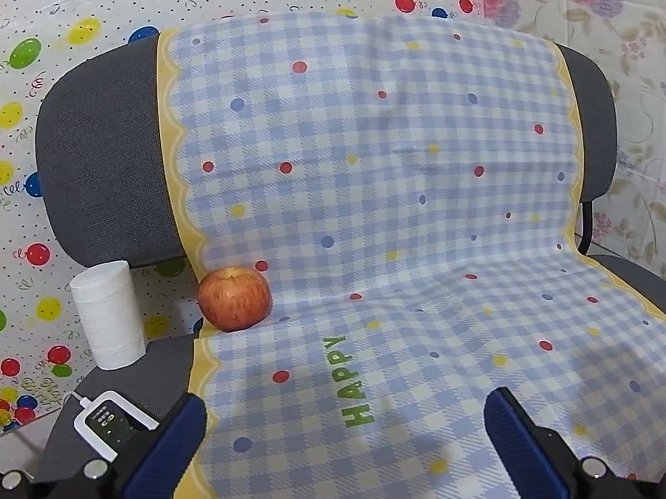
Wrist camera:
Operator: Tapping the white paper roll at pixel (x=102, y=293) on its right side as the camera sees it: will that move the white paper roll at pixel (x=102, y=293) away from the apple at pixel (x=234, y=295)?
Robot: yes
Operator: Passing an item from the spot of the white paper roll at pixel (x=102, y=293) to the spot of the apple at pixel (x=234, y=295), which image direction does it move: right or left?
Robot: right
